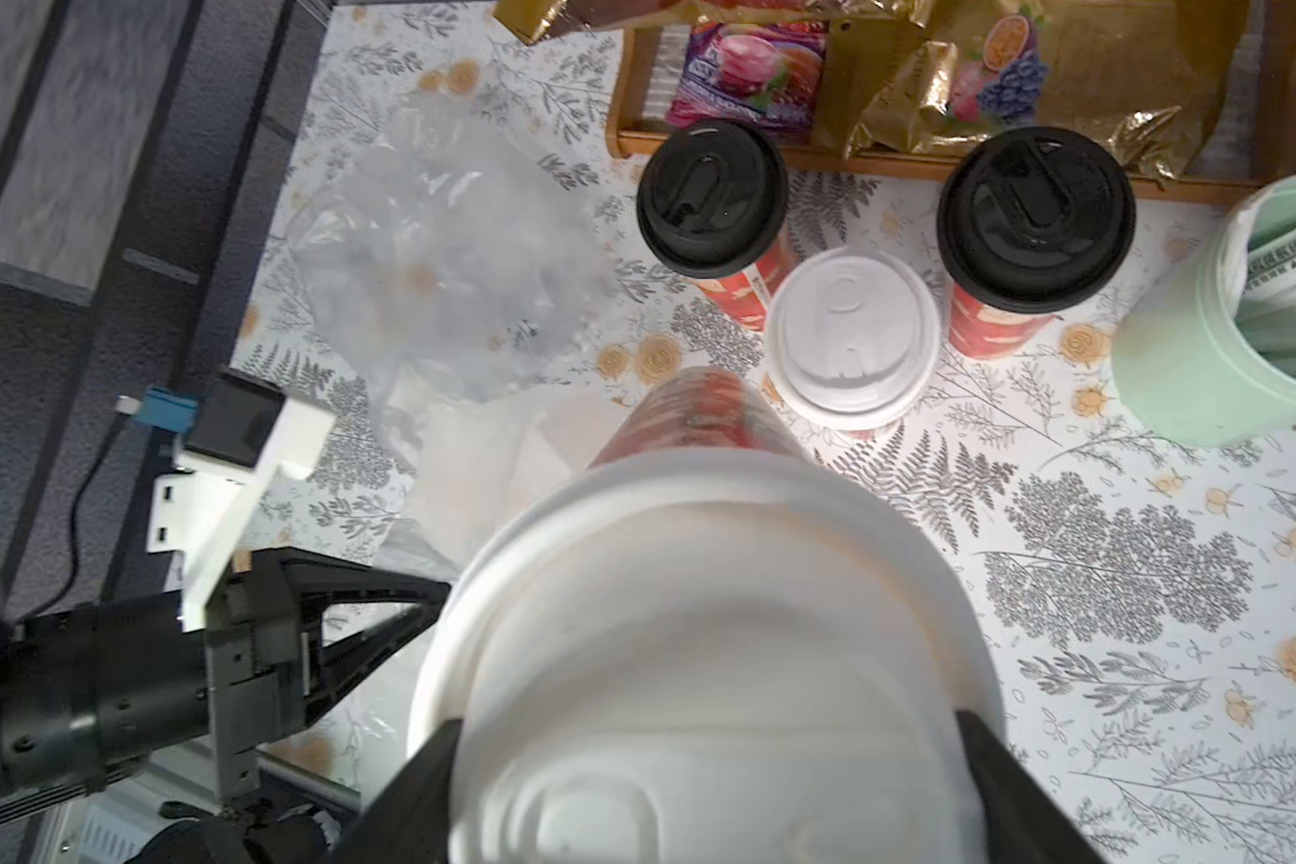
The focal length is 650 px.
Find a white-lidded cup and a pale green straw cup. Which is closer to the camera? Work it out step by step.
White-lidded cup: at (856, 320), depth ≈ 32.3 cm
Pale green straw cup: at (1197, 385), depth ≈ 35.9 cm
Depths: 32.3 < 35.9
Closer: white-lidded cup
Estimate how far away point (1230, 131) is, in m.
0.46
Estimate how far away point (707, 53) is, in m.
0.55
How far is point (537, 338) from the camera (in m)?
0.57
